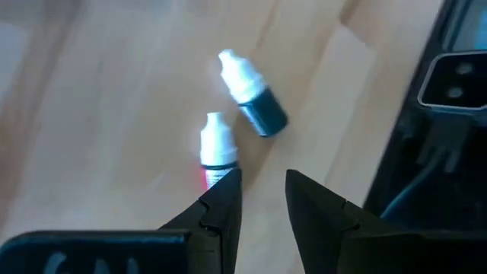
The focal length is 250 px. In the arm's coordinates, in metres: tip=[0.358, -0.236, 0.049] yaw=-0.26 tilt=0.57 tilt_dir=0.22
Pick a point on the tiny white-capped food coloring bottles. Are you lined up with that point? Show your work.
Tiny white-capped food coloring bottles: pixel (218, 148)
Spot straight below the gripper: (231, 167)
Gap right in the image ≈ -0.014 m
Gap up in the image ≈ 0.014 m
Image right, in the arm's axes = (cos(yaw), sin(yaw)) = (cos(-0.26), sin(-0.26)) = (0.966, -0.257)
Image up, in the arm's axes = (-sin(yaw), cos(yaw)) = (0.257, 0.966)
Move = gap right * image right + gap up * image up = -0.014 * (0.966, -0.257) + 0.014 * (0.257, 0.966) = (-0.010, 0.017) m
Target = tip + move = (0.358, -0.236) + (-0.010, 0.017) = (0.348, -0.219) m
Distance to move = sqrt((-0.010)^2 + 0.017^2) = 0.01972 m
Lined up (within 0.02 m)? 0.01972 < 0.02, so yes
